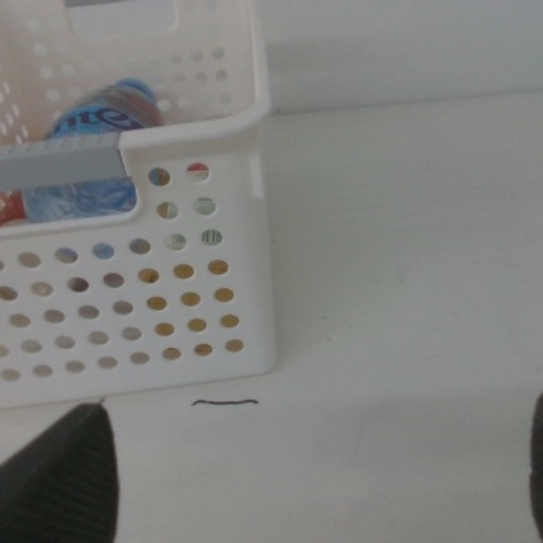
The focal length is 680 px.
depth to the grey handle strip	244 mm
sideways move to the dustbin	Left: 103 mm
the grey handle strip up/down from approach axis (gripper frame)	Up: 20 mm
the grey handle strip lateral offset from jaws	Left: 105 mm
